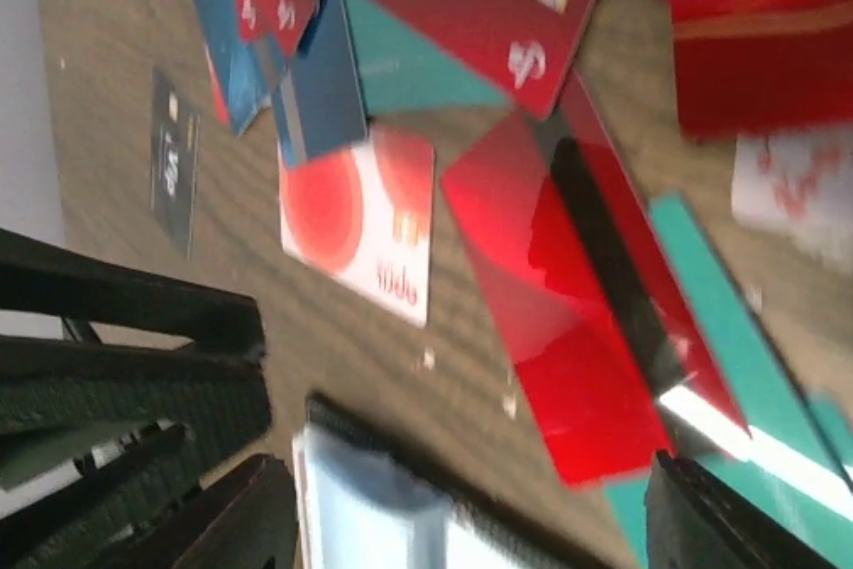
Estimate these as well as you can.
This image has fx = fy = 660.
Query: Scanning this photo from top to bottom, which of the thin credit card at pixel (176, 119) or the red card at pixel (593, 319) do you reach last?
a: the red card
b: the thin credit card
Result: a
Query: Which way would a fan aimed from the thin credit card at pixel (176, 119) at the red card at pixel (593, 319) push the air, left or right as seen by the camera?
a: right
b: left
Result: a
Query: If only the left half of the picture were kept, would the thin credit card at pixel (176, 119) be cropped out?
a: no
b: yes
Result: a
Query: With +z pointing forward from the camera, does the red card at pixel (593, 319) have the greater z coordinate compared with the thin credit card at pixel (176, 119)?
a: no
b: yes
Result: a
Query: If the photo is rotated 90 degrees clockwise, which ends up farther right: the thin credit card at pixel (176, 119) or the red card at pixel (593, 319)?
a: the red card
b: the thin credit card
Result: b
